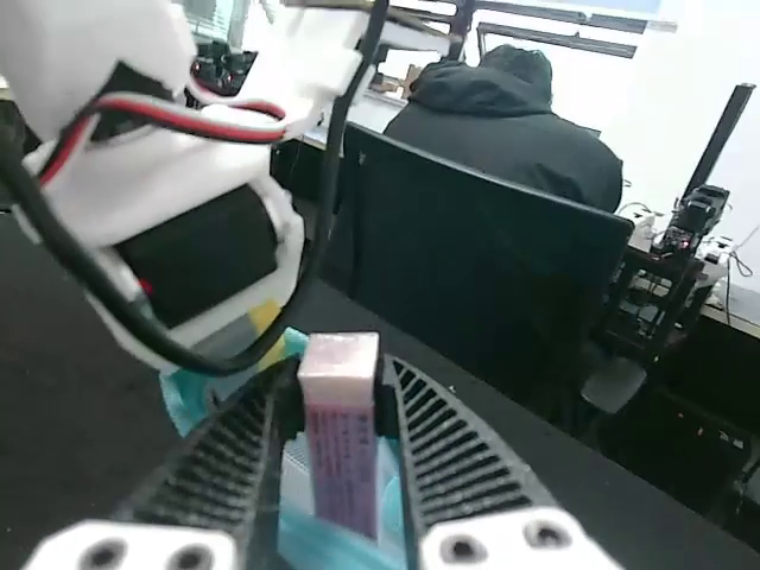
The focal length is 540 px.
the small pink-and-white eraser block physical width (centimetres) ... 1.6
